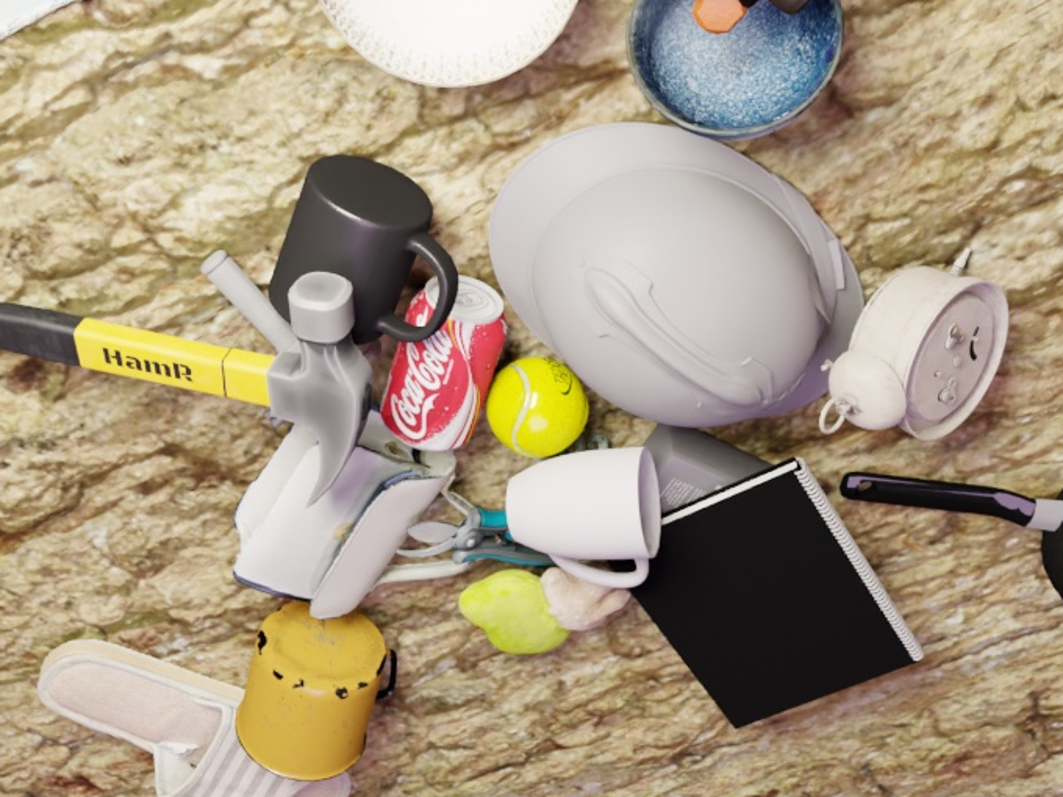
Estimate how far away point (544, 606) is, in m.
1.025
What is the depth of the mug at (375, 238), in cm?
86.1
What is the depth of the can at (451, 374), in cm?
92.0
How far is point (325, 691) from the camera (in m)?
1.025
